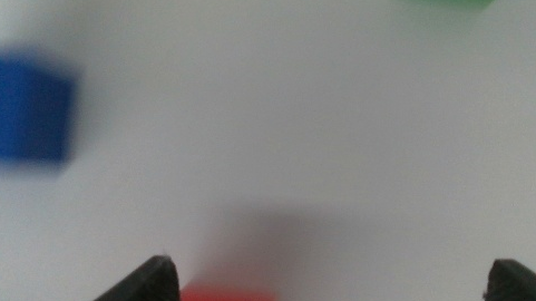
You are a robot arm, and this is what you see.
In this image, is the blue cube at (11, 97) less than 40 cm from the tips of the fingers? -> Yes.
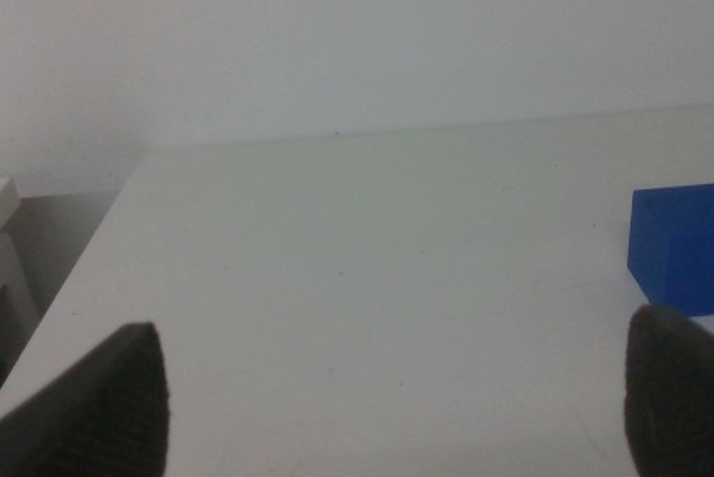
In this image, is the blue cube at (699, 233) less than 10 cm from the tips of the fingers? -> No.
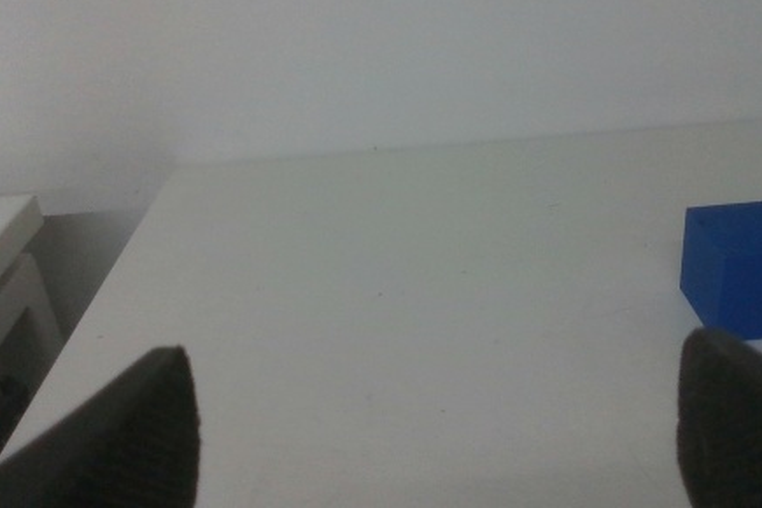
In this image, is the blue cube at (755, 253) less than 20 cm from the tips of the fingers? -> No.
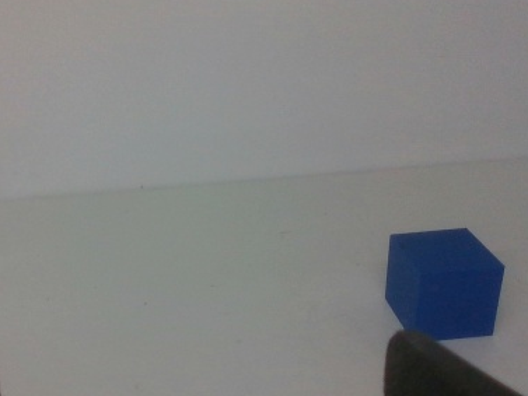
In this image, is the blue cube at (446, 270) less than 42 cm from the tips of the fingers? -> Yes.
